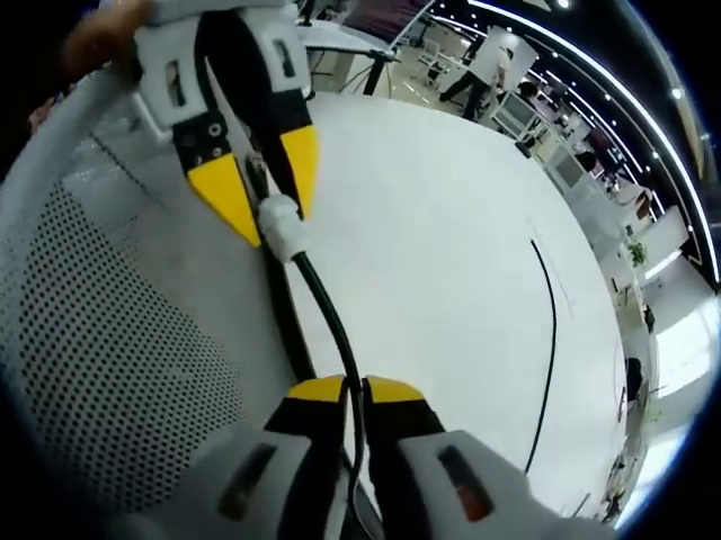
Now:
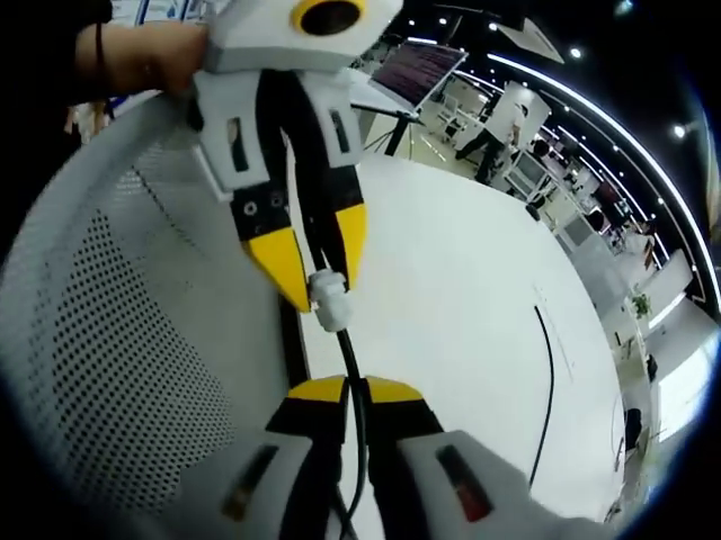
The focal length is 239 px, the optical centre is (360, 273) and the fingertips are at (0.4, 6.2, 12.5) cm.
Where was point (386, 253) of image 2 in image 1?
[366, 189]
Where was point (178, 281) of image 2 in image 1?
[161, 247]
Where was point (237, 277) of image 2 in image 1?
[218, 236]
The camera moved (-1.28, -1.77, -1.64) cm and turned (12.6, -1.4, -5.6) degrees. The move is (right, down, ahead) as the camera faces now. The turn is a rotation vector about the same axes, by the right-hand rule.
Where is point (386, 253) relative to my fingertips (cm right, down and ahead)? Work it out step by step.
In image 1: (366, 189)
Lens distortion: small
Without the rotation = (366, 189) rotated by (-12.6, 1.4, 5.6) degrees = (377, 246)
Parallax in x = 377 - 386 = -9 px, too small to triangulate
Depth by eye ≈ 37.5 cm
Right of the camera = (x - centre x) · depth / focal length = (386 - 360) · 37.5 / 239 = 4.1 cm
Down from the camera = (y - centre y) · depth / focal length = (253 - 273) · 37.5 / 239 = -3.1 cm
From the fingertips = (right, down, depth) - fingertips = (4.1, -3.1, 37.5) - (0.4, 6.2, 12.5) = (3.7, -9.3, 25.0) cm
Would closing now pinch that exact spot? no
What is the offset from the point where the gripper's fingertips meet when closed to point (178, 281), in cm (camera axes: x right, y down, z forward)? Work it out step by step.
In image 1: (161, 247)
Lens distortion: too large to triangulate
Depth by eye ≈ 23.0 cm
Right of the camera ≈ -22.3 cm
Down from the camera ≈ 1.0 cm
From the fingertips = (right, down, depth) - fingertips = (-22.3, 1.0, 23.0) - (0.4, 6.2, 12.5) = (-22.7, -5.2, 10.5) cm
Would closing now pinch that exact spot? no
